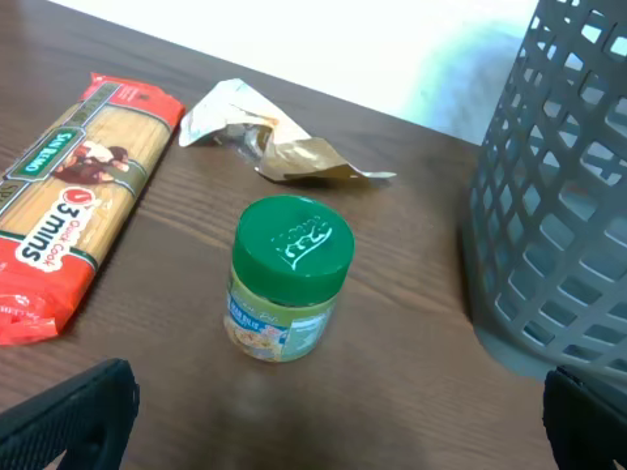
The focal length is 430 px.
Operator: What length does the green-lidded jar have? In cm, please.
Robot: 10
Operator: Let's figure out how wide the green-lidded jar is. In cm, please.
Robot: 6
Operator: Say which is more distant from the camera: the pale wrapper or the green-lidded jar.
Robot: pale wrapper
